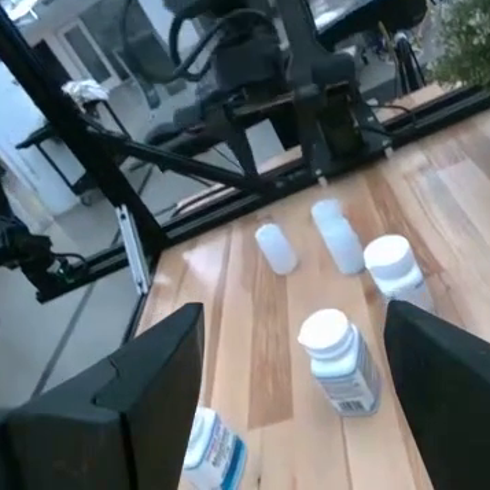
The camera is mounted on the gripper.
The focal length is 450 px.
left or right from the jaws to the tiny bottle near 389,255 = right
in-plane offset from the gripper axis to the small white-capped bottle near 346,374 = right by 60 millimetres, down by 153 millimetres
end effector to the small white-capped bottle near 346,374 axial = 187 millimetres
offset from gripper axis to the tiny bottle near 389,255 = right by 103 millimetres, down by 83 millimetres
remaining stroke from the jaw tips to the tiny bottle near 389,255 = 253 millimetres
